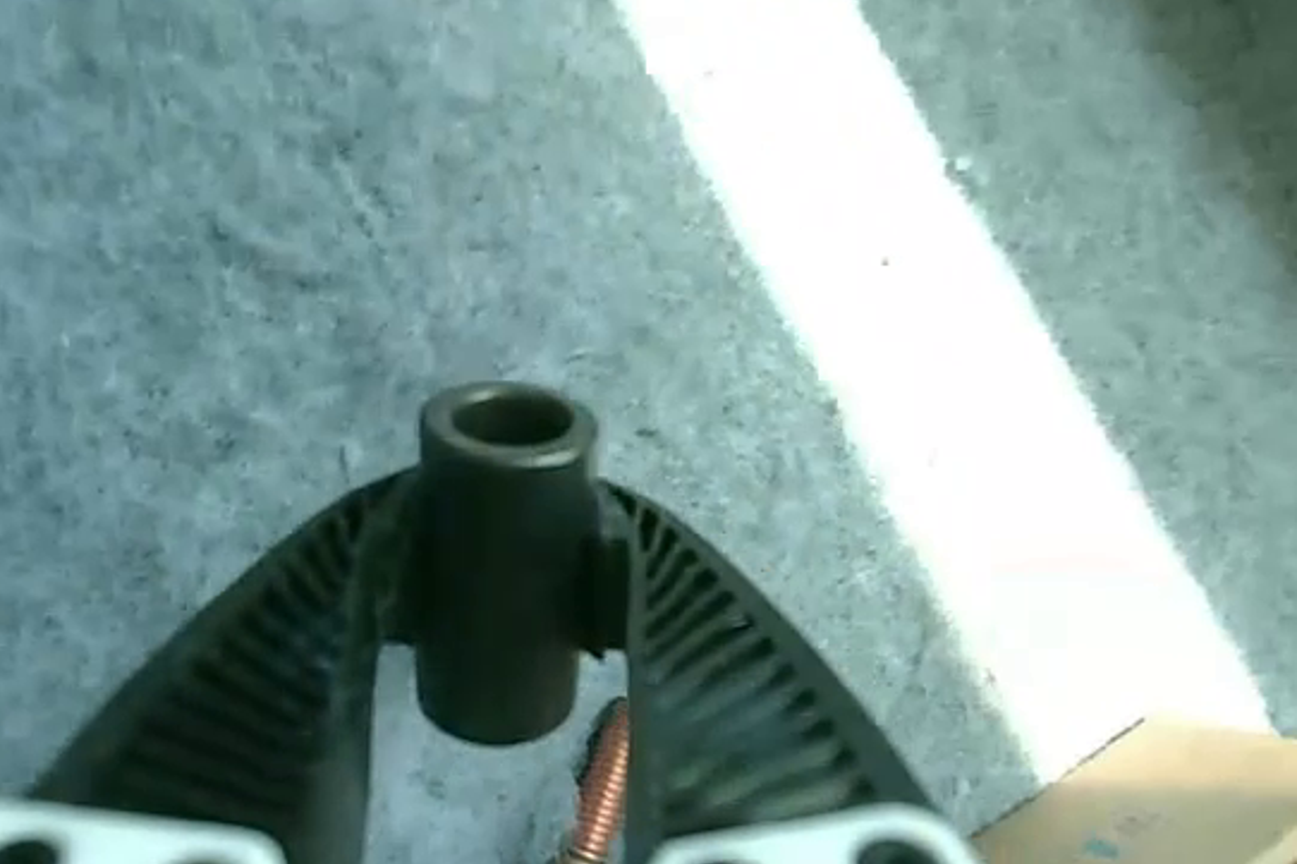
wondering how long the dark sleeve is about 4.1 cm
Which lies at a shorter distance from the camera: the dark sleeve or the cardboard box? the dark sleeve
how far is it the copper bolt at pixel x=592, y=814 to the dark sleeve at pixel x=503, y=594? about 10.3 cm
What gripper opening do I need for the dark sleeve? about 2.1 cm
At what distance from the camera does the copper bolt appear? about 19.8 cm
